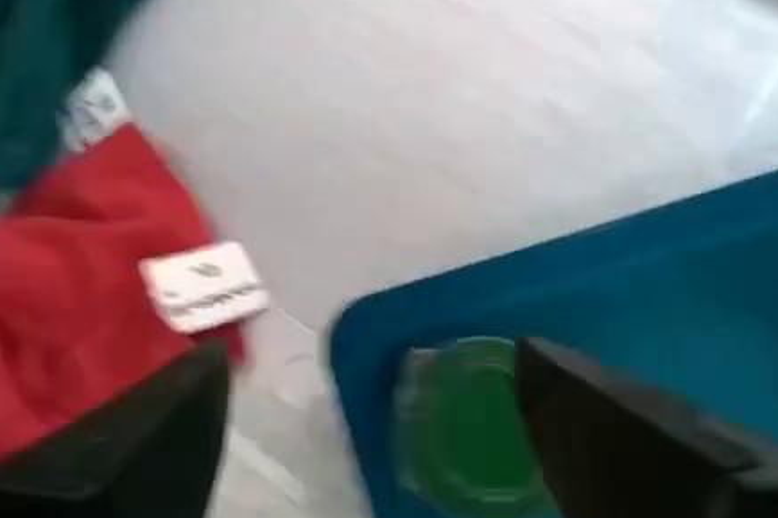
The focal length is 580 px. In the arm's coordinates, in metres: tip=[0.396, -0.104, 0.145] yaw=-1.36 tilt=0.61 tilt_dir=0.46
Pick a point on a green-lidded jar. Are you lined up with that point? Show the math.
Green-lidded jar: pixel (468, 429)
Where the gripper would land, going straight down: (410, 380)
Offset right in the picture ≈ 0.017 m
Offset up in the picture ≈ -0.015 m
Picture right, in the arm's axes = (cos(yaw), sin(yaw)) = (cos(-1.36), sin(-1.36)) = (0.209, -0.978)
Picture up, in the arm's axes = (-sin(yaw), cos(yaw)) = (0.978, 0.209)
Move = offset right * picture right + offset up * picture up = 0.017 * (0.209, -0.978) + (-0.015) * (0.978, 0.209) = (-0.011, -0.020) m
New position = tip + move = (0.396, -0.104) + (-0.011, -0.020) = (0.385, -0.124) m
Distance to move = sqrt((-0.011)^2 + (-0.020)^2) = 0.023 m
Lined up (within 0.02 m)? 0.023 >= 0.02, so no
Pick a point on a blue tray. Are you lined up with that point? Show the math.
Blue tray: pixel (744, 276)
Where the gripper would land, going straight down: (410, 380)
Offset right in the picture ≈ 0.141 m
Offset up in the picture ≈ 0.042 m
Picture right, in the arm's axes = (cos(yaw), sin(yaw)) = (cos(-1.36), sin(-1.36)) = (0.209, -0.978)
Picture up, in the arm's axes = (-sin(yaw), cos(yaw)) = (0.978, 0.209)
Move = offset right * picture right + offset up * picture up = 0.141 * (0.209, -0.978) + 0.042 * (0.978, 0.209) = (0.071, -0.129) m
New position = tip + move = (0.396, -0.104) + (0.071, -0.129) = (0.467, -0.233) m
Distance to move = sqrt(0.071^2 + (-0.129)^2) = 0.147 m
Lined up (within 0.02 m)? 0.147 >= 0.02, so no
